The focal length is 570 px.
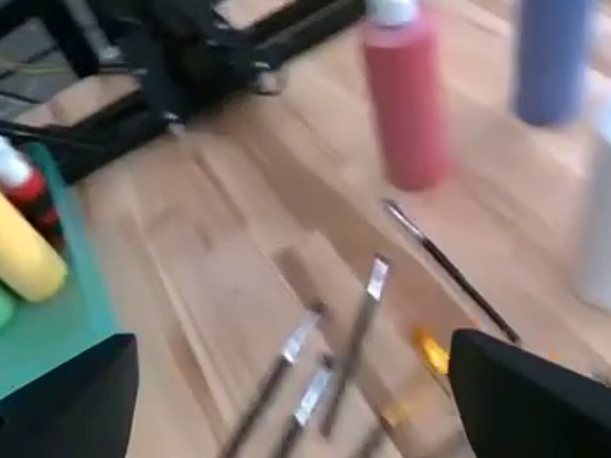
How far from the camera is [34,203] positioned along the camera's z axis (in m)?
0.48

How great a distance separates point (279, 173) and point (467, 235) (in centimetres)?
17.6

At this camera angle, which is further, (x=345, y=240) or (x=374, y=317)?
(x=345, y=240)

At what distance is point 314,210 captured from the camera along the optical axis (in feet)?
1.57

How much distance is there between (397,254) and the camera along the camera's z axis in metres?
0.43

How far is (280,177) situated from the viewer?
514mm

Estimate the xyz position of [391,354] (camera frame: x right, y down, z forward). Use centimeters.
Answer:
(5.6, 8.4, 38.1)

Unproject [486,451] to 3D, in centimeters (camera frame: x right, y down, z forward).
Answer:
(3.0, 3.7, 9.5)

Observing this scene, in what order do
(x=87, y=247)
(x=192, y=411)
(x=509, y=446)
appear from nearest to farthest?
(x=509, y=446), (x=192, y=411), (x=87, y=247)

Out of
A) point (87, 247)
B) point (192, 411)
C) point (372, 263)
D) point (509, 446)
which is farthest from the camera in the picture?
point (87, 247)

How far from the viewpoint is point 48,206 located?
1.618ft

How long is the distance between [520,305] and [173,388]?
245mm

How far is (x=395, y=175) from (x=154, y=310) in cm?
22.2

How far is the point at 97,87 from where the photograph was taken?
688 mm

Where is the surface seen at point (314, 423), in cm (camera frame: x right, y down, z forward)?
(0.5, 12.5, 36.3)

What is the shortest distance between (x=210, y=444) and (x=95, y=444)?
313 mm

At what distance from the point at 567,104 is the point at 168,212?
13.48 inches

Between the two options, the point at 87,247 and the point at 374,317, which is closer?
the point at 374,317

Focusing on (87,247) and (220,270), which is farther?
(87,247)

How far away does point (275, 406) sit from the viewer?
37.7 cm

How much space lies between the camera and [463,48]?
56.3 cm

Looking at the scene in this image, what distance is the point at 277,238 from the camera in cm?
47.0
